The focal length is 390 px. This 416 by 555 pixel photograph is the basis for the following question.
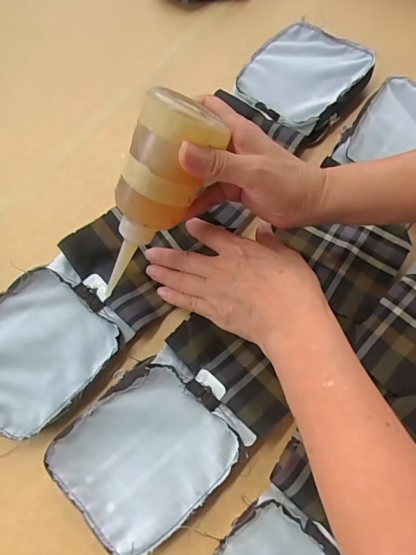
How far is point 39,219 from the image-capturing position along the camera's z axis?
405mm

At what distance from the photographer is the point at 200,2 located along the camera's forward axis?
0.485 meters

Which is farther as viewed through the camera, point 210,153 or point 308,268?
point 308,268

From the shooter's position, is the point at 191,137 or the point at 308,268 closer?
the point at 191,137

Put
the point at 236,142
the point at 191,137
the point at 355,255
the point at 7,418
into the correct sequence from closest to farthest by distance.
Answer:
the point at 191,137 → the point at 236,142 → the point at 7,418 → the point at 355,255

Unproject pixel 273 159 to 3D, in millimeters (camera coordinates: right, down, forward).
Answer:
(49, -88, 292)

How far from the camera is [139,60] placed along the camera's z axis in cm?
47.3

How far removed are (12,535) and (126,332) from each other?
0.606 feet

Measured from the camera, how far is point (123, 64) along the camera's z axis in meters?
0.469

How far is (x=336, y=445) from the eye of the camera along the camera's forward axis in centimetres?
21.6

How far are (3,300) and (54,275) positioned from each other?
0.160 feet

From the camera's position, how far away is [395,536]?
18.0cm

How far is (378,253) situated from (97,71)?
1.243 feet

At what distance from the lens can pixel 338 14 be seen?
51.3cm

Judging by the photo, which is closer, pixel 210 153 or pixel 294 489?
pixel 210 153

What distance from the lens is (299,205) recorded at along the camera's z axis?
30.2 cm

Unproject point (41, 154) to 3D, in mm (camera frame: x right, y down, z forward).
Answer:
(-183, -134, 429)

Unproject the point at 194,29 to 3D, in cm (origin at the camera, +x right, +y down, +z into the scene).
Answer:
(-1.7, -30.1, 47.6)

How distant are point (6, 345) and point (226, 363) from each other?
0.193 metres

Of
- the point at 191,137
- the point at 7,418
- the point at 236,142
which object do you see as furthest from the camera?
the point at 7,418

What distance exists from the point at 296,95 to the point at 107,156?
218 mm

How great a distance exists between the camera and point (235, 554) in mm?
292

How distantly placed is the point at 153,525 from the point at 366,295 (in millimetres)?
269
